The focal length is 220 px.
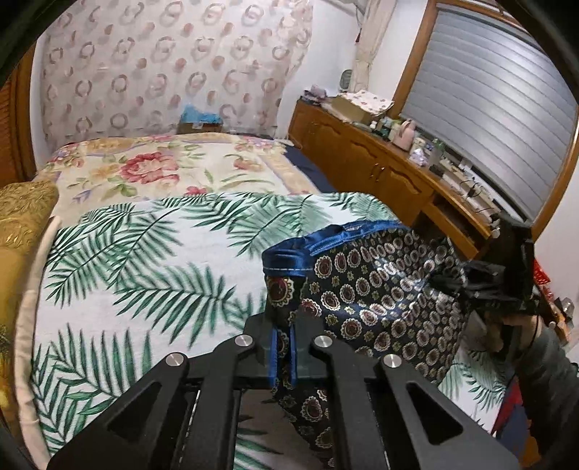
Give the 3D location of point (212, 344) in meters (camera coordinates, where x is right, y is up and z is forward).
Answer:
(-0.054, -0.075, 0.150)

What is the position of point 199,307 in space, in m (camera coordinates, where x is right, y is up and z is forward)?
(-0.068, -0.051, 0.168)

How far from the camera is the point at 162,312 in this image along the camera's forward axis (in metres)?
0.152

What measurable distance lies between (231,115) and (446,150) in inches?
68.69

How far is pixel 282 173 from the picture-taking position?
96.5 centimetres

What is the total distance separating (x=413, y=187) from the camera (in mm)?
1106

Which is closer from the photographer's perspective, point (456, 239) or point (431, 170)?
point (456, 239)

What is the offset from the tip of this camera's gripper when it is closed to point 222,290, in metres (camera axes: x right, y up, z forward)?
(-0.053, -0.005, 0.055)

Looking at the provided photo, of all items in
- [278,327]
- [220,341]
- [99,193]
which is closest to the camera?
[278,327]

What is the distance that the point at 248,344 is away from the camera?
0.250 ft

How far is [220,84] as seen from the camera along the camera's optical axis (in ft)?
4.581

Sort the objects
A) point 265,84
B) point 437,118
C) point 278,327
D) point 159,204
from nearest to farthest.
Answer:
point 278,327
point 159,204
point 437,118
point 265,84

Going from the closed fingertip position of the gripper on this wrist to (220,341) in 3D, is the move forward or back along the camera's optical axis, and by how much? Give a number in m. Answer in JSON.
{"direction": "forward", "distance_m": 0.024}

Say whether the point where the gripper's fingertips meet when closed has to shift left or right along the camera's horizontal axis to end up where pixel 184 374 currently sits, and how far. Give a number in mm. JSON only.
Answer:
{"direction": "left", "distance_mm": 32}

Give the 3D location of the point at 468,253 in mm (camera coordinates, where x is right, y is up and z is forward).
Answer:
(958, -46, 876)

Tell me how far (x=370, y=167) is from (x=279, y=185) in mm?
775

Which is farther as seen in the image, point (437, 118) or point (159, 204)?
point (437, 118)

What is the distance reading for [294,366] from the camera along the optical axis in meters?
0.070

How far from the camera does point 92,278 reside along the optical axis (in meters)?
0.143

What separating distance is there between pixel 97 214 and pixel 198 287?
0.163 metres

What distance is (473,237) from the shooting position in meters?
0.886

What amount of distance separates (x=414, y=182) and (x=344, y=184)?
54.9cm

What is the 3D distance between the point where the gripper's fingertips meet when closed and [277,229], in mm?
143

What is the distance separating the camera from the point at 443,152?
121.4 centimetres

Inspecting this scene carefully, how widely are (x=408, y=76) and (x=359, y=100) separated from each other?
525mm

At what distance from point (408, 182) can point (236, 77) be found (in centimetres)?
151.2

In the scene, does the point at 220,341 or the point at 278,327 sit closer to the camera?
the point at 278,327
